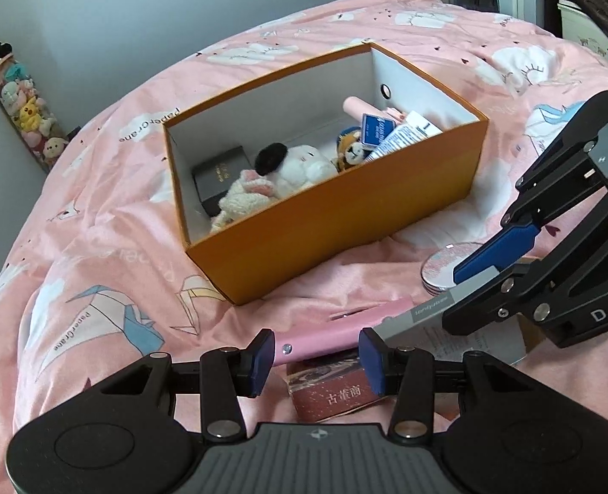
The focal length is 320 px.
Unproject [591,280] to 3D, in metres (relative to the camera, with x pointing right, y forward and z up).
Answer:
(0.090, 0.069, -0.009)

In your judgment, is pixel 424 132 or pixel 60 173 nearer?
pixel 424 132

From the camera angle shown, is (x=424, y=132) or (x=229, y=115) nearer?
(x=424, y=132)

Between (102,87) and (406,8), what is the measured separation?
1861 millimetres

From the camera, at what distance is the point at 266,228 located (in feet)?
0.837

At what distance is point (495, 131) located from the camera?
0.997ft

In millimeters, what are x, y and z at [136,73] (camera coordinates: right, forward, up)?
(-1101, 1639, 1139)

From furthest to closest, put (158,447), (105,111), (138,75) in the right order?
(138,75), (105,111), (158,447)

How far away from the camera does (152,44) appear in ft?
5.115

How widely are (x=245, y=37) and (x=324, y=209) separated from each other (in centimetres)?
114.4

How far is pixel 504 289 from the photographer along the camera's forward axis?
11.2 centimetres

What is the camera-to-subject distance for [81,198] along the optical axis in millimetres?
534

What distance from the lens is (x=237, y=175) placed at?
0.383 m

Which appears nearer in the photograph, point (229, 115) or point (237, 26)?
point (229, 115)

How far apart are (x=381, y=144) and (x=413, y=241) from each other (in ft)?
0.343

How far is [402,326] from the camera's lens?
15.8 cm

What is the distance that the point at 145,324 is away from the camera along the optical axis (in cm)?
25.6

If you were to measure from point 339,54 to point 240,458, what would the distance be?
43.9cm

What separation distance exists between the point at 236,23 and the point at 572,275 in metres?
2.234

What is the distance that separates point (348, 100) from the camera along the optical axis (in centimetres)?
39.4

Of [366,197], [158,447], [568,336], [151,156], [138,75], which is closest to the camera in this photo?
[158,447]

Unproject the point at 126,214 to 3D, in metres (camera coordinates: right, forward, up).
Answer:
(-0.256, 0.406, 0.049)

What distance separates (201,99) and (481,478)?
0.780 meters
